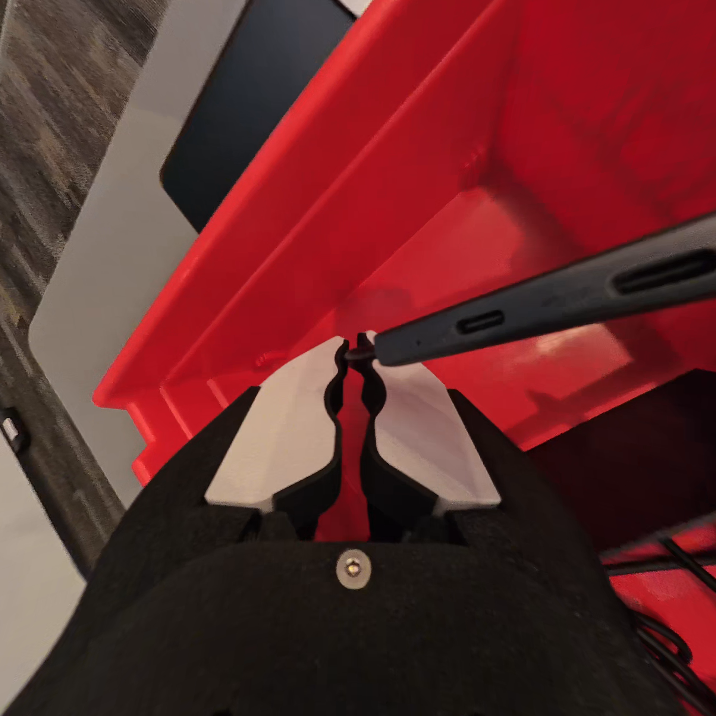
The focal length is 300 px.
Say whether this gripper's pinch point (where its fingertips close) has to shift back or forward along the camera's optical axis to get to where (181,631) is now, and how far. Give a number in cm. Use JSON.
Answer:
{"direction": "back", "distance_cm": 10.2}

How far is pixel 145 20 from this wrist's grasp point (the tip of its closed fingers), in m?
1.798

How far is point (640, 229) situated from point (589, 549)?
0.115 m

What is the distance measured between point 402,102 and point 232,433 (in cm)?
10.7

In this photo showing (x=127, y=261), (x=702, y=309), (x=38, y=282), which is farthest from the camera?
(x=38, y=282)

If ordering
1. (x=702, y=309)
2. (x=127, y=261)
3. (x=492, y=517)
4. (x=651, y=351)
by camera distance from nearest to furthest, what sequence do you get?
(x=492, y=517) → (x=702, y=309) → (x=651, y=351) → (x=127, y=261)

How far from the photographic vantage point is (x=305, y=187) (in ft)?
0.316

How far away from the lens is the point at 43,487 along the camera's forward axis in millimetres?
1945

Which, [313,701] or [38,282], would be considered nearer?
[313,701]

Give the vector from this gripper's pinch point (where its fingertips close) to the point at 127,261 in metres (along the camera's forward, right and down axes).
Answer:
(0.124, -0.204, -0.077)

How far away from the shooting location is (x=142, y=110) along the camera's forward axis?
0.238 m

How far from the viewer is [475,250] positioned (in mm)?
159

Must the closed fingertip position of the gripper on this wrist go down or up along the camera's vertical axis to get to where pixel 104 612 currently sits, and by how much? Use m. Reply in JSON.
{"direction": "down", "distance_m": 0.048}

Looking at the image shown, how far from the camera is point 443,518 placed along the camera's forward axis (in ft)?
0.202

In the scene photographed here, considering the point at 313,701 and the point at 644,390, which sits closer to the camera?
the point at 313,701

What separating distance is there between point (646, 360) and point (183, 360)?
0.705 feet

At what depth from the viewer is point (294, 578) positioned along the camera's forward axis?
48mm

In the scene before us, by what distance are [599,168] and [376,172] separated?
7.8cm

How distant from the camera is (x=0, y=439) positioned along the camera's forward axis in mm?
1923

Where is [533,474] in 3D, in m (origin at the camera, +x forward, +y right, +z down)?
(0.069, 0.041, 0.027)

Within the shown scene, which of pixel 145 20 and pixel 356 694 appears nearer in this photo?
pixel 356 694

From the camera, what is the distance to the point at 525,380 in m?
0.158

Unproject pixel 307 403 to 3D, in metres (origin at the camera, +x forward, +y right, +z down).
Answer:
(0.089, -0.015, 0.013)

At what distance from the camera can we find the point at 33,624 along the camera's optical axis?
155.7 cm

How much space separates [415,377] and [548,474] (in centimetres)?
9.0

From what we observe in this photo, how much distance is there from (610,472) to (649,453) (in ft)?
0.048

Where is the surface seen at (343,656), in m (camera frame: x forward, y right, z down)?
(0.041, -0.002, 0.040)
